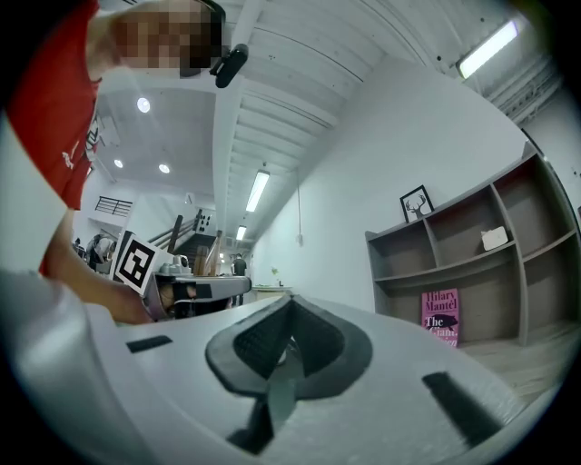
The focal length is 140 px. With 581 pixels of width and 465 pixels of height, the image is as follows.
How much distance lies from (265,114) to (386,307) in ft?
7.657

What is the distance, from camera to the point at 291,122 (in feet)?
5.308

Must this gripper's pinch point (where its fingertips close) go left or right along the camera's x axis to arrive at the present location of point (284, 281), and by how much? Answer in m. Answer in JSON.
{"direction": "left", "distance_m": 0.113}

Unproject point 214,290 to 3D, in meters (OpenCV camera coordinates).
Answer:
(-0.094, 0.074, 0.144)

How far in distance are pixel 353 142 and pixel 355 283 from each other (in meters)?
1.254

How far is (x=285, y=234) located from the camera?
2.279 meters

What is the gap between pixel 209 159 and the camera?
2.390 m

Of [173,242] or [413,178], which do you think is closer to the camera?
[413,178]

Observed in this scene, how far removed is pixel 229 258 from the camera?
4.341 m

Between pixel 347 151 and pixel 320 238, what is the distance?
36.18 inches

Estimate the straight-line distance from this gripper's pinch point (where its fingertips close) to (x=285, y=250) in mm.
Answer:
2082

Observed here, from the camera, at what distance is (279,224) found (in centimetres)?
264.8

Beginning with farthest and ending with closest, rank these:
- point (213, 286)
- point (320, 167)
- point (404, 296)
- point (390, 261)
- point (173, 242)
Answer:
point (173, 242) → point (320, 167) → point (390, 261) → point (404, 296) → point (213, 286)

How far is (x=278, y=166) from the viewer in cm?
233.9

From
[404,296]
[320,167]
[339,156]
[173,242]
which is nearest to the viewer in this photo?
[404,296]

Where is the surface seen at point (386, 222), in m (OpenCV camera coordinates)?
(0.584, -0.043, 0.757)

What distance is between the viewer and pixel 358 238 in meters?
0.949

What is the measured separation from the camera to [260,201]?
10.415ft

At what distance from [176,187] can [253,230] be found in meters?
2.624

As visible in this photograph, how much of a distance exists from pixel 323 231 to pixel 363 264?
0.572 meters

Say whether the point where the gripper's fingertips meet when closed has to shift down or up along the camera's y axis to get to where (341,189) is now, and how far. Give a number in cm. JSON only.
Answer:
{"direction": "up", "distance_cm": 42.1}

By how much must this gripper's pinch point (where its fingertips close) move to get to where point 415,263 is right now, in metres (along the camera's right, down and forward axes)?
(0.629, 0.124, 0.440)

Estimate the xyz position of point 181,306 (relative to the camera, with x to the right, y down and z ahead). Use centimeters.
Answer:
(-13.9, 9.7, 13.0)

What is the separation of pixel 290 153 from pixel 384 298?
2.299 meters

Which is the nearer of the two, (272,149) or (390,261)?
(390,261)

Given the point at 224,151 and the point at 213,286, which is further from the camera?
the point at 224,151

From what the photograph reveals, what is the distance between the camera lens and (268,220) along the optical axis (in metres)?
3.475
